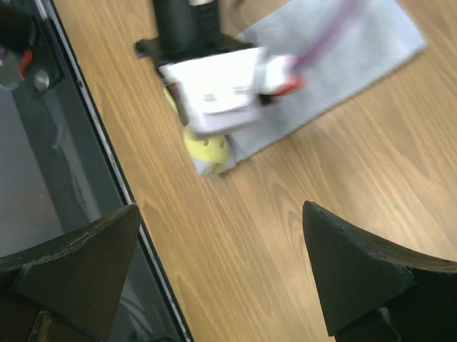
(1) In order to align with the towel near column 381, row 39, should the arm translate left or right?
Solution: Right.
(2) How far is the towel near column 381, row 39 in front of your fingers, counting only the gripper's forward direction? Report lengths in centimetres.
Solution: 19.2 cm.
